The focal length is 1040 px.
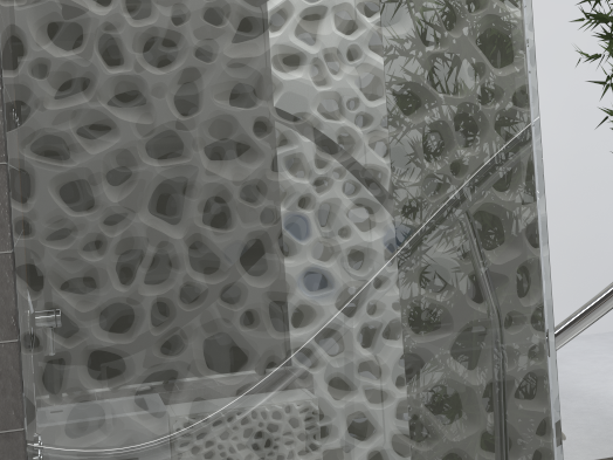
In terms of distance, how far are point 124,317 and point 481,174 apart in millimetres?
636

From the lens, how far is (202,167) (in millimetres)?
1644

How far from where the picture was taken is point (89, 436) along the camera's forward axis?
1621 mm

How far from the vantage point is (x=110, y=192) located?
1612 mm

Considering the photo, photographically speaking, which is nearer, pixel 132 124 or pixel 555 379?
pixel 132 124

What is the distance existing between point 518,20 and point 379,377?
65 cm

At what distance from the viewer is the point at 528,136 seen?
1778mm

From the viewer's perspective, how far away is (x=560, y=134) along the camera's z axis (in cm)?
938

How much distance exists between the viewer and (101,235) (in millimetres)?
1612

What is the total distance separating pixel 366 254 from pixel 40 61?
601 millimetres

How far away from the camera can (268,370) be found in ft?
5.53

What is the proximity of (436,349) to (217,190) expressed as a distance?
458 mm

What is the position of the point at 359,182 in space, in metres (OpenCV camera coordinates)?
(0.09, -0.08, 1.71)

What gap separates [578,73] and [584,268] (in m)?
1.80

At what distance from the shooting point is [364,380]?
172cm

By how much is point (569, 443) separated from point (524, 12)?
476 cm

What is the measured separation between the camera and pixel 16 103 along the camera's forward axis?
1573 millimetres

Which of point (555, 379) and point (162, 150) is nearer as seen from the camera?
point (162, 150)

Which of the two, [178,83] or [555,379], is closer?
[178,83]

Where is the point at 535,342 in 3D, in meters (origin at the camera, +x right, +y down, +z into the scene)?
(0.40, 0.19, 1.80)

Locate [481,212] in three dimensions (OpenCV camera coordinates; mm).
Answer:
(299, -30, 1763)
